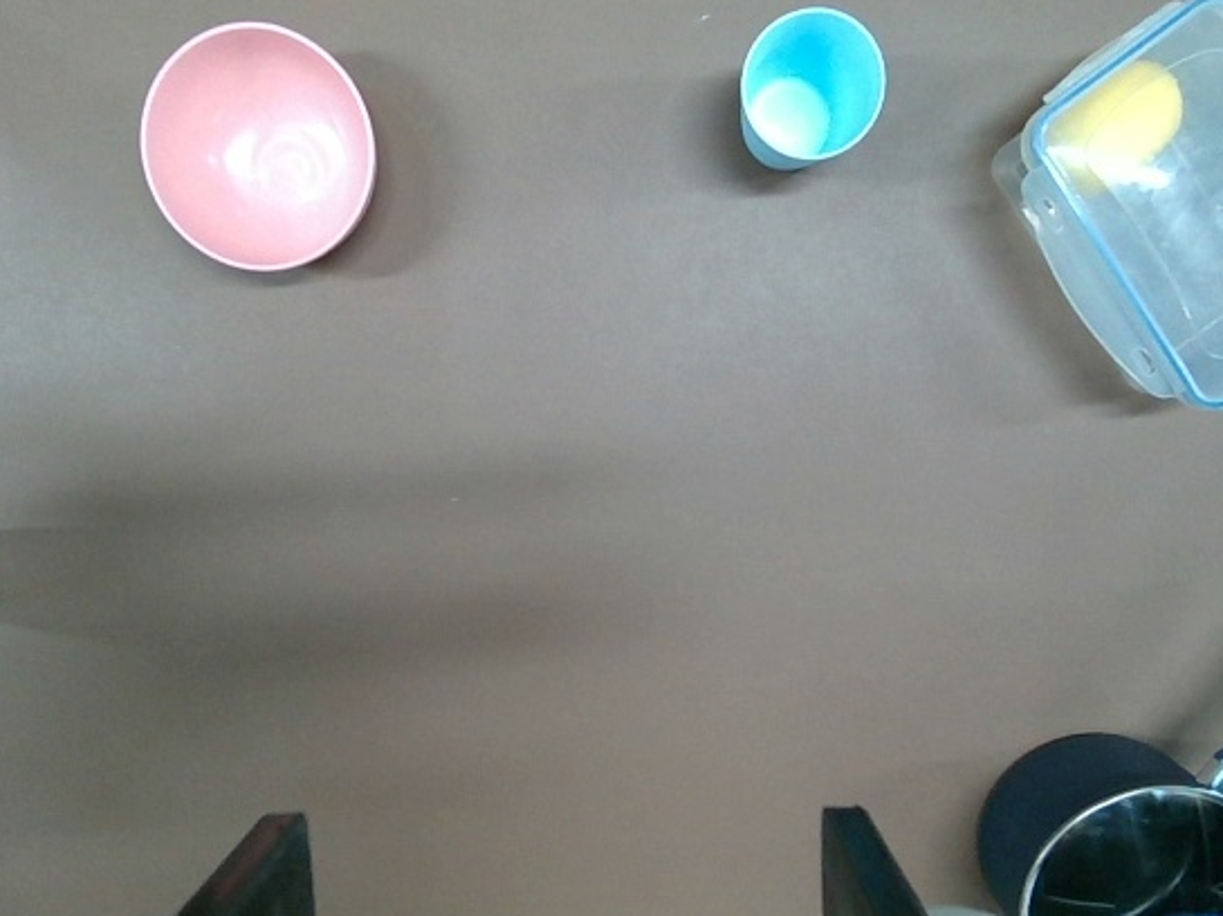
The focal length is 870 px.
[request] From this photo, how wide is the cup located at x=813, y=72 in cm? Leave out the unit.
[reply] 8.3
